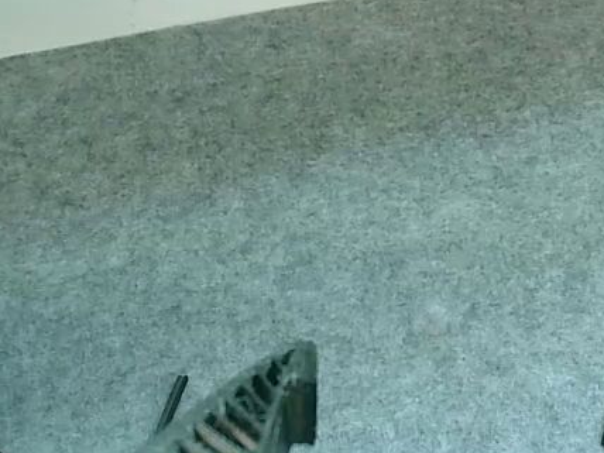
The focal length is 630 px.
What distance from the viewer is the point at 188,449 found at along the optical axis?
9.7 cm

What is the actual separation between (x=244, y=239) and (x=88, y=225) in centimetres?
7.9

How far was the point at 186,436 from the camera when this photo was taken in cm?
9.9

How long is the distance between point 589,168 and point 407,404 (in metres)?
0.169

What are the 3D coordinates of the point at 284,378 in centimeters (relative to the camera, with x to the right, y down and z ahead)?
(-0.3, 2.8, 11.6)

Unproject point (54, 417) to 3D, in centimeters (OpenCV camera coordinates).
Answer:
(-11.0, 8.5, 29.7)

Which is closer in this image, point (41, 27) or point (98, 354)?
point (98, 354)

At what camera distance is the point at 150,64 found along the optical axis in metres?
0.378

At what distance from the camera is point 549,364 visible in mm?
301

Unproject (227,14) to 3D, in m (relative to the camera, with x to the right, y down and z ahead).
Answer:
(-0.043, -0.126, 0.389)

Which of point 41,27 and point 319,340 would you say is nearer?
point 319,340

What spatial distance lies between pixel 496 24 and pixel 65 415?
32.0cm

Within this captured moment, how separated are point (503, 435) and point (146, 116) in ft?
0.820

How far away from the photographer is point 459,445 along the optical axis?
28.7 cm

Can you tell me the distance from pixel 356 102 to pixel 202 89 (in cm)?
8.7

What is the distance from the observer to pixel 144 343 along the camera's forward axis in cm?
31.0

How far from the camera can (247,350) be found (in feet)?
1.009

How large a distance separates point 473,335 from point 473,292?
0.022 metres

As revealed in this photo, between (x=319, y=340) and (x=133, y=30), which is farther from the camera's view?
(x=133, y=30)

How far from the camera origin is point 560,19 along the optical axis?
0.387 metres

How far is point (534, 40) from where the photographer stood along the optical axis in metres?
0.381
